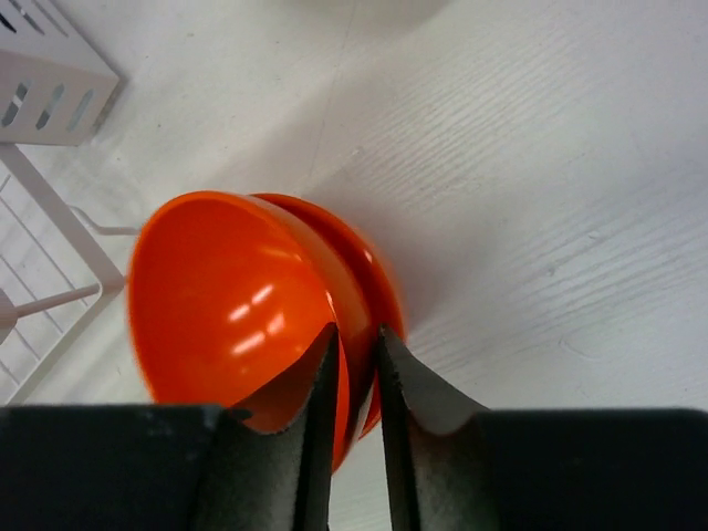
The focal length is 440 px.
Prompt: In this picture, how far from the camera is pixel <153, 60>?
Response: Measured from the camera, pixel <153, 60> is 23.4 cm away.

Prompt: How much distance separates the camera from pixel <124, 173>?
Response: The range from the camera to pixel <124, 173> is 25.3 cm.

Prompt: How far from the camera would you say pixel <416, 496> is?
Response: Looking through the camera, pixel <416, 496> is about 6.3 cm away.

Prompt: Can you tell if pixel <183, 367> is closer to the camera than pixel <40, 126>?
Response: Yes.

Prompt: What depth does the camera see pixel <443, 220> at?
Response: Relative to the camera, pixel <443, 220> sits at a depth of 20.8 cm.

